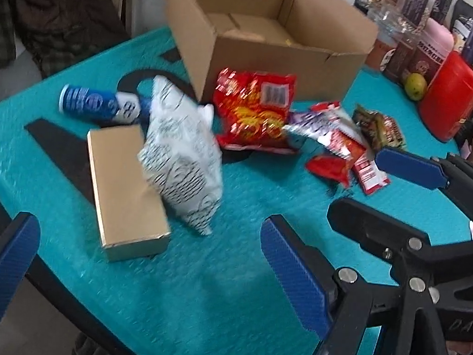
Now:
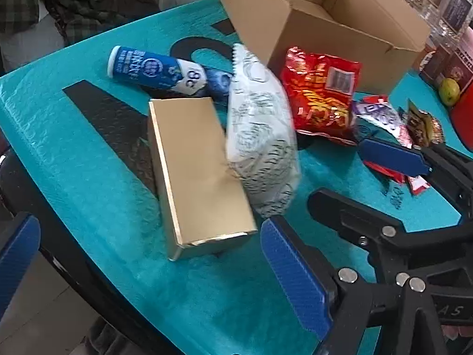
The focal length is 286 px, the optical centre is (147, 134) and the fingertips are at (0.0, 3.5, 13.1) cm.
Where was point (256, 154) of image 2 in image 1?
[163, 170]
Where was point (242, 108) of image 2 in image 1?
[152, 133]
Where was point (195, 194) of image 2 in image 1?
[120, 205]
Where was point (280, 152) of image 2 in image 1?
[187, 167]
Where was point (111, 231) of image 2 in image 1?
[60, 239]
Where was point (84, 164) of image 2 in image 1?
[39, 186]
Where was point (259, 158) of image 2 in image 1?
[169, 173]
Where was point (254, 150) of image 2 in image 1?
[160, 167]
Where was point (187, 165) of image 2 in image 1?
[116, 183]
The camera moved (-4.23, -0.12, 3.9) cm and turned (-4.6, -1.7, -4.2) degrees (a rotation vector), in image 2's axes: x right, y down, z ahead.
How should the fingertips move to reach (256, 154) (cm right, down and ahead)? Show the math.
Same point in image 1: (163, 170)
Lens distortion: too large to triangulate
Depth by eye ~ 13.9 cm
Right of the camera ~ 5.6 cm
Down from the camera ~ 1.0 cm
From the fingertips = (right, down, depth) - fingertips = (5.6, 1.0, 13.9) - (0.0, 3.5, 13.1) = (5.6, -2.5, 0.8) cm
Between the fingers? no
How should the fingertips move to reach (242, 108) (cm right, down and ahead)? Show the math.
Same point in image 1: (152, 133)
Lens distortion: small
Without the rotation = (152, 133) rotated by (4.6, 1.7, 4.2) degrees = (161, 111)
Parallax in x = 161 - 242 = -81 px
Pixels from centre = 161 - 147 = 14 px
Depth = (focal length * move right - pixels from centre * move ahead) / parallax = (286 * (-4.23) - 14 * 3.9) / (-81) = (-1209.78 - 54.6) / (-81) = -1264.38 / (-81) = 15.6 cm
Right of the camera ~ 5.4 cm
Down from the camera ~ -1.4 cm
From the fingertips = (right, down, depth) - fingertips = (5.4, -1.4, 15.6) - (0.0, 3.5, 13.1) = (5.4, -4.9, 2.5) cm
Between the fingers? no
